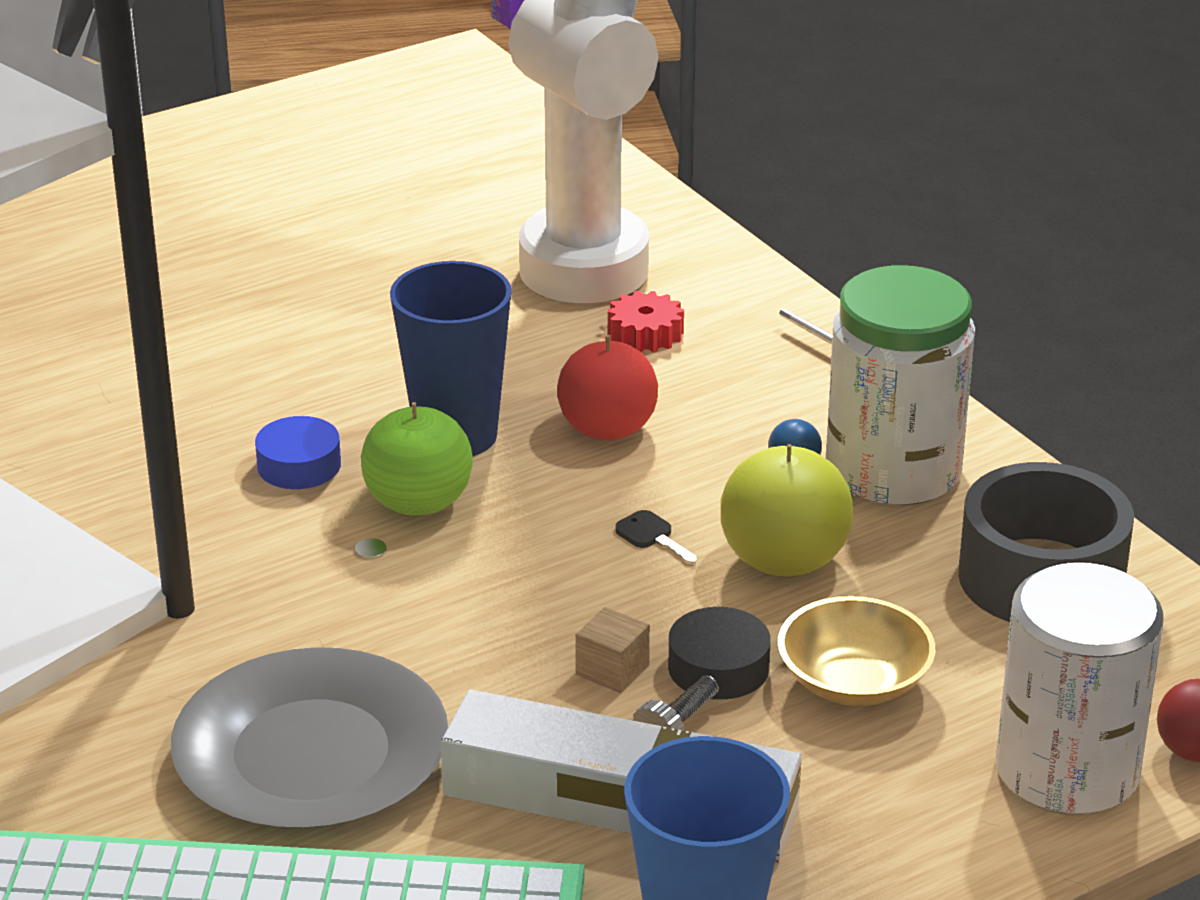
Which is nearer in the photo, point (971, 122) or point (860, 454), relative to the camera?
point (860, 454)

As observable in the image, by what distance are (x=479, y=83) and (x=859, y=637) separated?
28.72 inches

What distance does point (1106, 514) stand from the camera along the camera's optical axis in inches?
59.75

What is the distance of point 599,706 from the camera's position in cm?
143.3

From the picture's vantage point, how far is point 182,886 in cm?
129.4

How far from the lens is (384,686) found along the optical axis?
1429 mm

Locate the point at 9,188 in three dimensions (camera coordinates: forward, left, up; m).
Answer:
(1.293, 0.284, 0.126)

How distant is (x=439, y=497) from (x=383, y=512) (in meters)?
0.05

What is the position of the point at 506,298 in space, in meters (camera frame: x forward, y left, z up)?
(1.582, 0.055, 0.089)

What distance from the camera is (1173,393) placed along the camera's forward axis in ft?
9.95

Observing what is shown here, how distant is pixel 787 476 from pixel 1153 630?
0.839 ft

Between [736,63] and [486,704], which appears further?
[736,63]

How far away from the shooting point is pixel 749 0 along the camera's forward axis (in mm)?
3902

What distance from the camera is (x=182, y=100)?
3639 millimetres

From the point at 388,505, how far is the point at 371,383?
0.515 ft

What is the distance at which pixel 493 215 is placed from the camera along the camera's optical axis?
6.152 feet

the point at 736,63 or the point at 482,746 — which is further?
the point at 736,63
